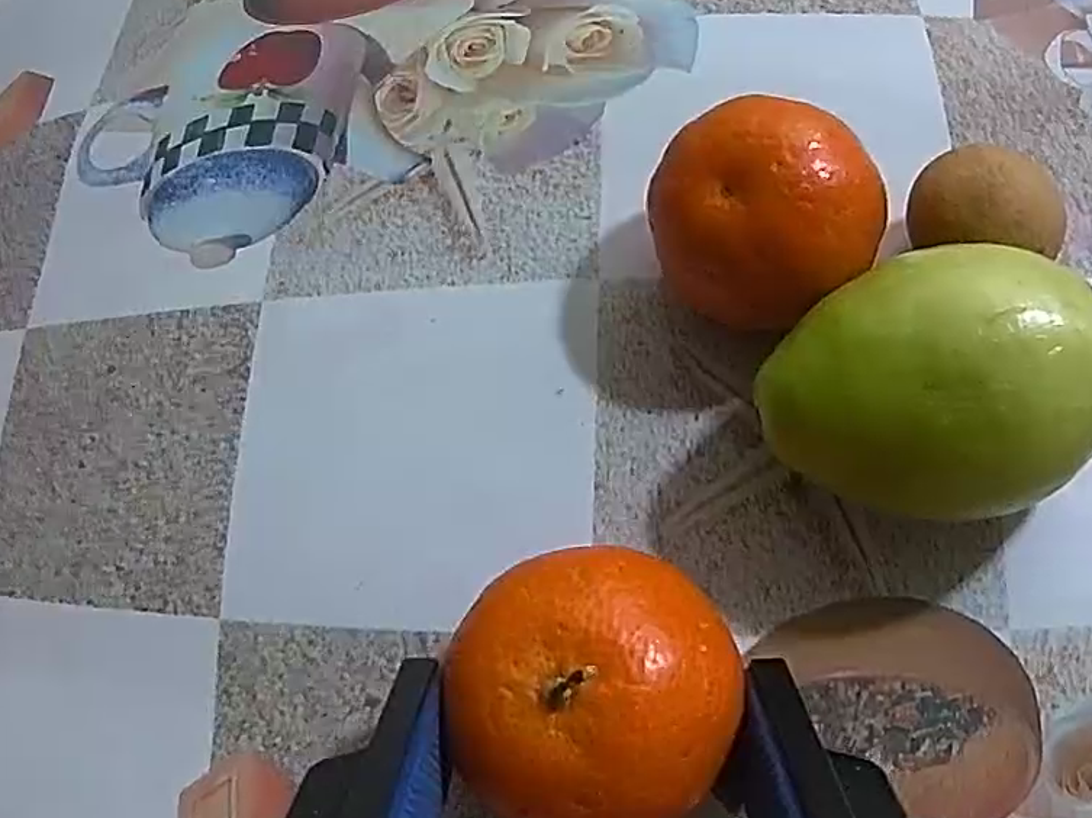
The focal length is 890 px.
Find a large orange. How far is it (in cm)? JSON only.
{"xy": [590, 692], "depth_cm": 10.2}
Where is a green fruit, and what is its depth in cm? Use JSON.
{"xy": [947, 382], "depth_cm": 10.6}
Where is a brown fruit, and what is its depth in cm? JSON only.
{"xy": [983, 202], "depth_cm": 12.5}
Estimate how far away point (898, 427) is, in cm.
11.0
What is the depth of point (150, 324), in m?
0.170
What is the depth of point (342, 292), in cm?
16.3
